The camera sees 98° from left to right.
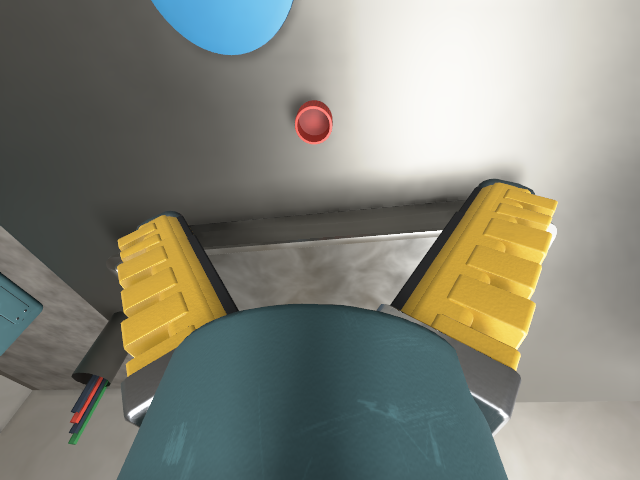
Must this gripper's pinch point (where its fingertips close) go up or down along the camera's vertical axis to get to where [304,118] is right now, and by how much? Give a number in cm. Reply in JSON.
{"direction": "up", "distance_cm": 10.2}

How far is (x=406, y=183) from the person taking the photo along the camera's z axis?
0.287 m

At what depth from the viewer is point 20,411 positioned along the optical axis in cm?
295.4

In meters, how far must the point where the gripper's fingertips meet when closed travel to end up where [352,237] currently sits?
0.151

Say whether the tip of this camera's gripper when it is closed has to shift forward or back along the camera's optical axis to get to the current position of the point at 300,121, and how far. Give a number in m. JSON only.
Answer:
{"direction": "forward", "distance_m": 0.130}

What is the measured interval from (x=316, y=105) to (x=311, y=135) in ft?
0.107

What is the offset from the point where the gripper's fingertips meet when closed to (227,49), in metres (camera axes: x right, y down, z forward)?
(-0.071, -0.137, 0.090)

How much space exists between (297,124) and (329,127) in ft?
0.091

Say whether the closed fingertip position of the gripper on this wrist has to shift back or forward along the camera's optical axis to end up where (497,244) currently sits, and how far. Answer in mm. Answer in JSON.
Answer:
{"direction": "back", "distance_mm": 44}

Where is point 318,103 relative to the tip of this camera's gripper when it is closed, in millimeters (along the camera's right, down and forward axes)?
(-3, -108, 114)

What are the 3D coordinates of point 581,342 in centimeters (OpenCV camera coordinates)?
(45.0, 17.6, 47.8)

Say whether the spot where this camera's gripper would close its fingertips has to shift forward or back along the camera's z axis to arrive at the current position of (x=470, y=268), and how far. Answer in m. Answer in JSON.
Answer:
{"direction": "back", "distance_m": 0.049}

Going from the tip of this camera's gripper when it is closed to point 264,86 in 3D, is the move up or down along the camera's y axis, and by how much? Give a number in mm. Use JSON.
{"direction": "up", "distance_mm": 122}

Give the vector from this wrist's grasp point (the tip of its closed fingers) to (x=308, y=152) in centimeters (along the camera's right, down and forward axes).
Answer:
(-1.3, -7.9, 15.1)

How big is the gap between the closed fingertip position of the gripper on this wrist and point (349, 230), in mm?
165

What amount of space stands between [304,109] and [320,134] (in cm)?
3.3

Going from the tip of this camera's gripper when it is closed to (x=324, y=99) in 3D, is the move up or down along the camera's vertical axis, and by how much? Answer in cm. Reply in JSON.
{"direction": "up", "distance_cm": 11.4}

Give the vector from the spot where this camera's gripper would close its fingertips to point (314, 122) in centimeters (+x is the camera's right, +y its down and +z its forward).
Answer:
(-0.7, -9.9, 13.0)

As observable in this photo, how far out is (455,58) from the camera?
21.5cm

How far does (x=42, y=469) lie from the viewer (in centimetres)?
251.9
